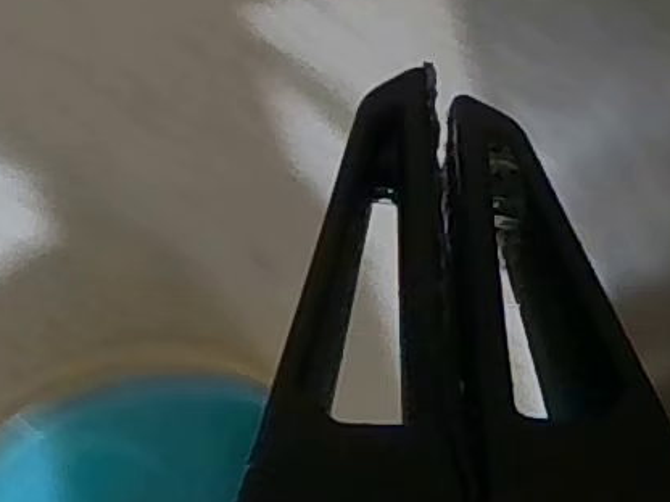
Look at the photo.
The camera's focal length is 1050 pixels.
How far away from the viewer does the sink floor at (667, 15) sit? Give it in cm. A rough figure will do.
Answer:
54 cm
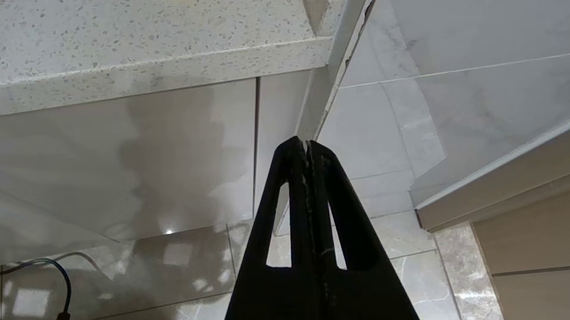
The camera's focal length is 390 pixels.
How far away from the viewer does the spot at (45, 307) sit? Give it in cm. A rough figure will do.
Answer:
89 cm
